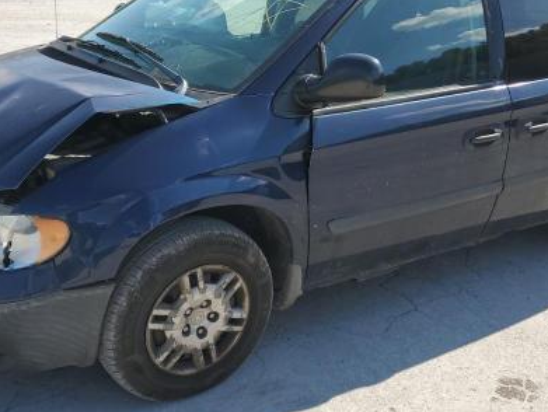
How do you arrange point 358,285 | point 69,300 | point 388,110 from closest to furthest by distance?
point 69,300 < point 388,110 < point 358,285

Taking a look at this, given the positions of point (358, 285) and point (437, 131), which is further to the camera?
point (358, 285)

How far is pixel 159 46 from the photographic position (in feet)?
11.7

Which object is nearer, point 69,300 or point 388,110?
point 69,300

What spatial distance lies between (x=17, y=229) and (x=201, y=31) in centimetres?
135

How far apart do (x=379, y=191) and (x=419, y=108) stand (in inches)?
16.3

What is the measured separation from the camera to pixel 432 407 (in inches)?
127

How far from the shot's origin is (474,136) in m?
3.64

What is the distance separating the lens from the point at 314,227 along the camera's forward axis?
10.8 ft

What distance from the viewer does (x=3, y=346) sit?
2.75 meters

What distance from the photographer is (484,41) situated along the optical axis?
3714mm

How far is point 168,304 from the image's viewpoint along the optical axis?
9.84ft

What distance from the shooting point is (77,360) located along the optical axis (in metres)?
2.88

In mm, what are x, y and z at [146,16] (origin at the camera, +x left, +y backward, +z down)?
(635, -3897, -946)

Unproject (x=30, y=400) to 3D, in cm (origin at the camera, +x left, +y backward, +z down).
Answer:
(95, -312, 76)

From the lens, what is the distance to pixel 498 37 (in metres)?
3.75

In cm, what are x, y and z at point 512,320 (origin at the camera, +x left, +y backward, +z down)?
(-119, -395, 57)

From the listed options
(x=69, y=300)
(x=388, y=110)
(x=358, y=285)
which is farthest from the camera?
(x=358, y=285)

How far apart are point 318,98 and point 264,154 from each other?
0.31 meters

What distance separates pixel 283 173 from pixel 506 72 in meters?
1.38

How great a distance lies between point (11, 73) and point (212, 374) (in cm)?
154

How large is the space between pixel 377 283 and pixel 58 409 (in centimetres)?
187

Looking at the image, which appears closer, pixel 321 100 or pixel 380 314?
pixel 321 100
